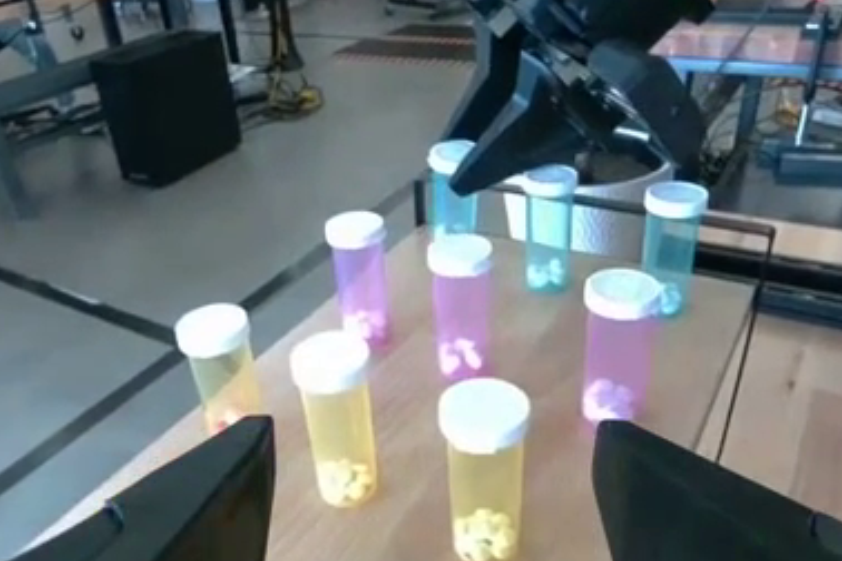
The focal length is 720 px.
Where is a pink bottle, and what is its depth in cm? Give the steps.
Position in the image: (459, 254)
Endpoints: (433, 307), (488, 307)
Apparent size = 488 − 433 = 55 px
True size ≈ 2.4 cm
Depth = focal length × true size ÷ apparent size = 720 × 2.4 ÷ 55 = 31.4 cm
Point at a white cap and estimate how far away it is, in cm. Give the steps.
Position in the image: (484, 408)
Endpoints: (439, 416), (529, 416)
Apparent size = 529 − 439 = 90 px
True size ≈ 2.6 cm
Depth = focal length × true size ÷ apparent size = 720 × 2.6 ÷ 90 = 20.8 cm
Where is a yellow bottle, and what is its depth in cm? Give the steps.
Position in the image: (326, 357)
Endpoints: (306, 422), (370, 417)
Apparent size = √((370 − 306)² + (422 − 417)²) = 64 px
True size ≈ 2.2 cm
Depth = focal length × true size ÷ apparent size = 720 × 2.2 ÷ 64 = 24.8 cm
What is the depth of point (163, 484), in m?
0.08
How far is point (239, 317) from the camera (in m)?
0.27
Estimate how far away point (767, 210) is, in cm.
211.2
